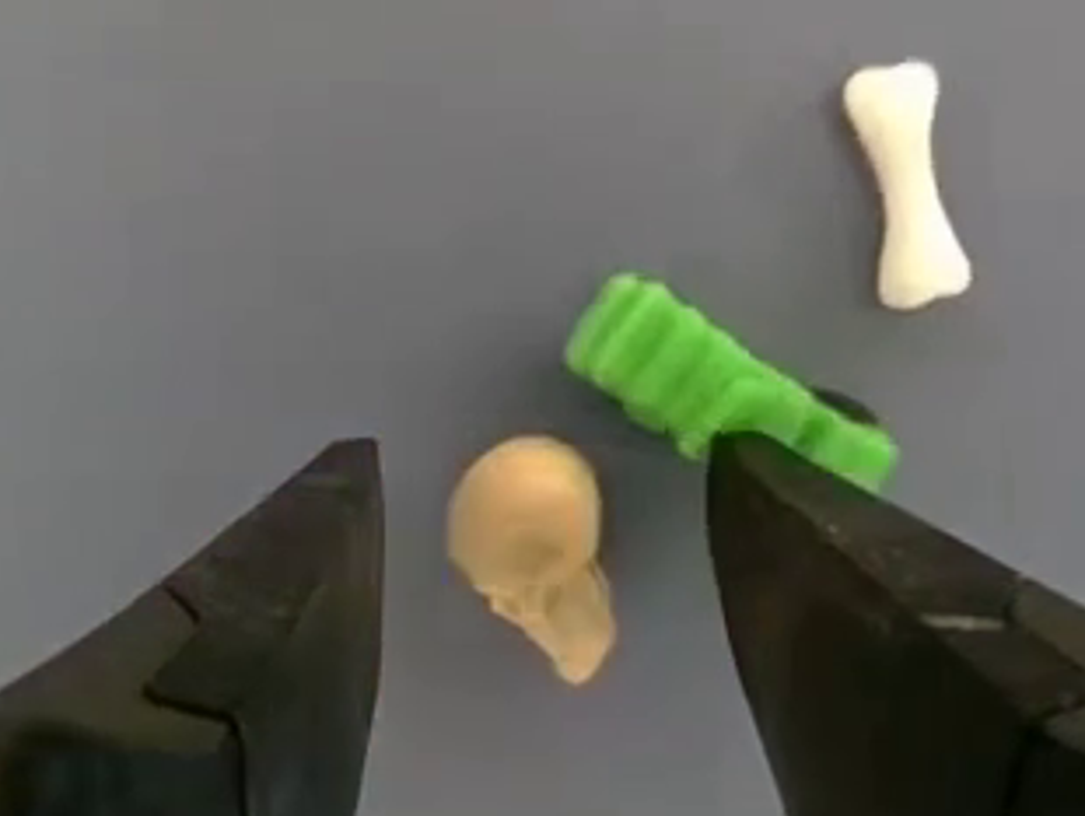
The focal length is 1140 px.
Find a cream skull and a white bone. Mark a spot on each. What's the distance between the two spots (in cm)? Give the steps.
Cream skull: at (537, 551), depth ≈ 11.1 cm
White bone: at (908, 187), depth ≈ 12.0 cm
Difference across the image ≈ 5.4 cm
Depth difference = 12.0 - 11.1 = 0.9 cm
Distance = √(difference across the image² + depth difference²) = √(5.4² + 0.9²) = 5.5 cm
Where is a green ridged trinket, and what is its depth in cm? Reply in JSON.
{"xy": [705, 376], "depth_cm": 11.0}
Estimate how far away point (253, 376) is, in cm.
11.8
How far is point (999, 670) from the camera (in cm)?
6.3
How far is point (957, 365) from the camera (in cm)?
12.4
